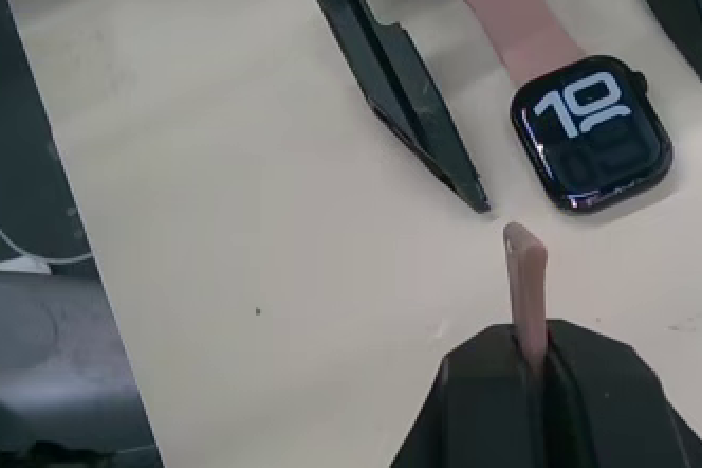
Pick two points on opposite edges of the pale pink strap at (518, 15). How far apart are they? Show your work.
Real size ≈ 2.1 cm
Edge pixels: (487, 35), (545, 0)
Apparent size = √((545 − 487)² + (35 − 0)²) = 68 px
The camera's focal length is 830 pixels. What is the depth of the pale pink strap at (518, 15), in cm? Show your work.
Distance from the camera = focal length × real size ÷ apparent size = 830 × 2.1 ÷ 68 = 25.6 cm
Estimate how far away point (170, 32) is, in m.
0.27
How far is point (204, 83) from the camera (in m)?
0.26
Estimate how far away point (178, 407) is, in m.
0.21
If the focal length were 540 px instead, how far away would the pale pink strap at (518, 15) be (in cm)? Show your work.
Distance from the camera = focal length × real size ÷ apparent size = 540 × 2.1 ÷ 68 = 16.7 cm
